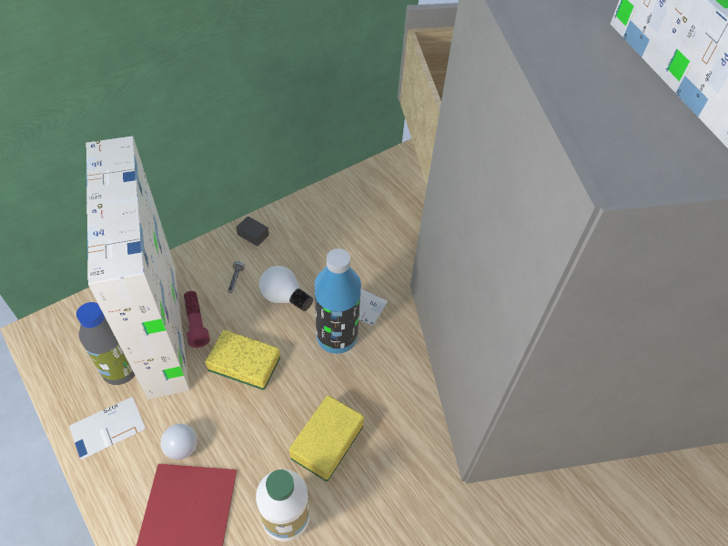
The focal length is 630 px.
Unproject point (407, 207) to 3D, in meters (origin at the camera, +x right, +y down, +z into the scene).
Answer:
(0.076, -0.114, 1.103)

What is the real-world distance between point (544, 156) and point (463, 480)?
0.494 meters

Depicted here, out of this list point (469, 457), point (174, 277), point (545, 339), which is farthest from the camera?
point (174, 277)

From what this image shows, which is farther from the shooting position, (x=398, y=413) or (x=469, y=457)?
(x=398, y=413)

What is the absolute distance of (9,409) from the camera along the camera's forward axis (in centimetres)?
170.1

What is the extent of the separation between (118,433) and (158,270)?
0.754ft

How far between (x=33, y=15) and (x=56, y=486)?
1165 millimetres

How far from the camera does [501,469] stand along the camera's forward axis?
78.7 centimetres

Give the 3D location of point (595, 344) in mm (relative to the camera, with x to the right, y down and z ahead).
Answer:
(204, 63, 552)

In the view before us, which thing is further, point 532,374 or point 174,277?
point 174,277

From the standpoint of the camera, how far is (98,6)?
97.4 centimetres

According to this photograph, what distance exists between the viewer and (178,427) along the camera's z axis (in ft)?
2.612

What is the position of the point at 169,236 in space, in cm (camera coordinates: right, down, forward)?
(-43.6, -8.3, 140.7)

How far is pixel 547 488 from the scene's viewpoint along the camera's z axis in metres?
0.811

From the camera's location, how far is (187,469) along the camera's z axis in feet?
2.631

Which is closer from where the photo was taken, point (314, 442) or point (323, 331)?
point (314, 442)

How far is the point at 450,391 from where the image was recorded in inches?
32.17

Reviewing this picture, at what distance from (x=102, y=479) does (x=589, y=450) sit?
2.020ft

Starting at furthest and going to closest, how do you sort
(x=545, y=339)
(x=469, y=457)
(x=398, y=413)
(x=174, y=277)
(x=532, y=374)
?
(x=174, y=277), (x=398, y=413), (x=469, y=457), (x=532, y=374), (x=545, y=339)

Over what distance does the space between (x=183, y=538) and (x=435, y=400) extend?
36.9 cm

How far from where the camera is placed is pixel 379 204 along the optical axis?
110.5 cm

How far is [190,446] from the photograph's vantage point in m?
0.792

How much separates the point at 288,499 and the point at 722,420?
54.1 cm
